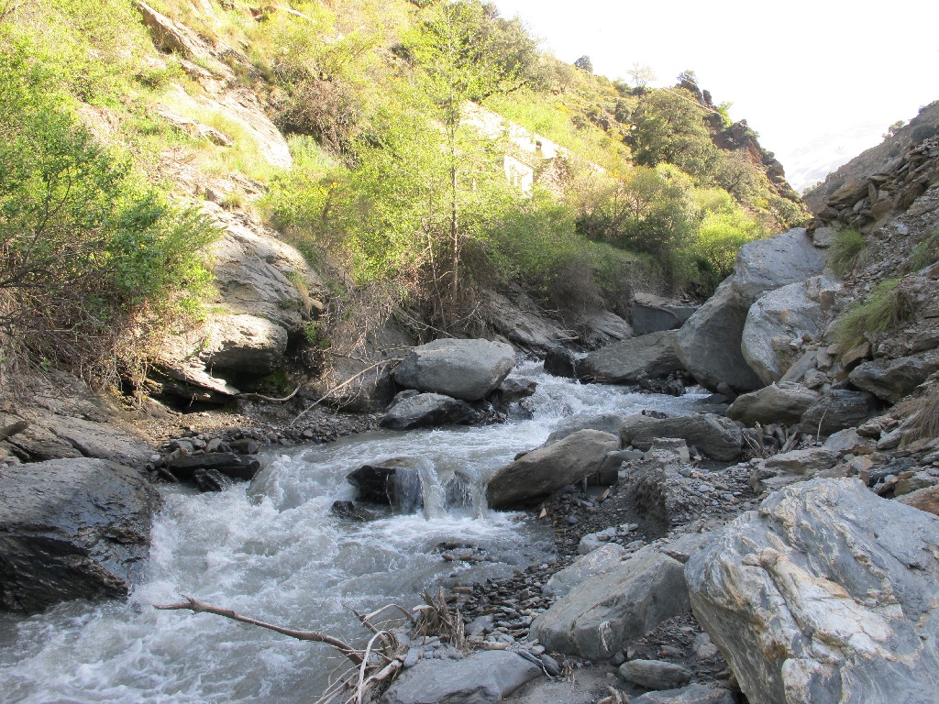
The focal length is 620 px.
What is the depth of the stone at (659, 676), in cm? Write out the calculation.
Edges: (618, 670), (690, 679)
Real size: about 35.3 cm
Size in the image = sqrt((690 - 618)^2 + (679 - 670)^2) = 73 px
Distance from the camera = focal length * real size / size in the image = 620 * 35.3 / 73 = 299.8 cm
